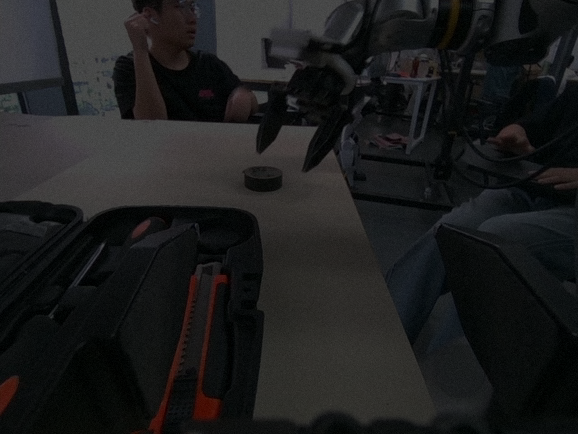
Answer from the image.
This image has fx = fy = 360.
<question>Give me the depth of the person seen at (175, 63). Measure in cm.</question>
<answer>110.9</answer>
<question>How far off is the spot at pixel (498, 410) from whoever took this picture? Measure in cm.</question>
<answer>7.2</answer>
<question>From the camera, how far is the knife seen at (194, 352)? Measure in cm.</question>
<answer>18.7</answer>
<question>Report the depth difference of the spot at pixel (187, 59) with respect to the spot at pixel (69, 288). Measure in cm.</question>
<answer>90.6</answer>
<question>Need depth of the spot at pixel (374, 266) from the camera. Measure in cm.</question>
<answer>30.3</answer>
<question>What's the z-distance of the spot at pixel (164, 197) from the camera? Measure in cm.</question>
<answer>39.8</answer>
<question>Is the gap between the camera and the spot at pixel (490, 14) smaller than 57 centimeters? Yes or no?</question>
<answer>Yes.</answer>
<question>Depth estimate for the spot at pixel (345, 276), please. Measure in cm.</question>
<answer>28.7</answer>
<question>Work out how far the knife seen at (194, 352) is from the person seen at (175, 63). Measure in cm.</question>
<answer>112.1</answer>
